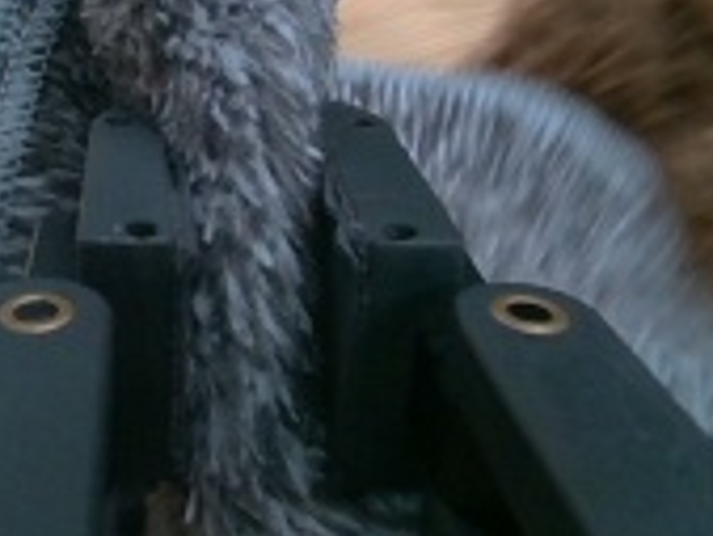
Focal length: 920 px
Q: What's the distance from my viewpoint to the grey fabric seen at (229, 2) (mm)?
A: The camera is 104 millimetres from the grey fabric seen at (229, 2).
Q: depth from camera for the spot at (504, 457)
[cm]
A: It's roughly 6.9 centimetres from the lens.
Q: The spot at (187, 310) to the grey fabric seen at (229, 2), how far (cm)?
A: About 3.8 centimetres.
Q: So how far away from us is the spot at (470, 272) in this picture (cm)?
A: It's 8.8 centimetres away.
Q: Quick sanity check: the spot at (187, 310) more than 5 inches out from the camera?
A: No
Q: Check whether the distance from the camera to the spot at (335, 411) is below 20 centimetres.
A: Yes
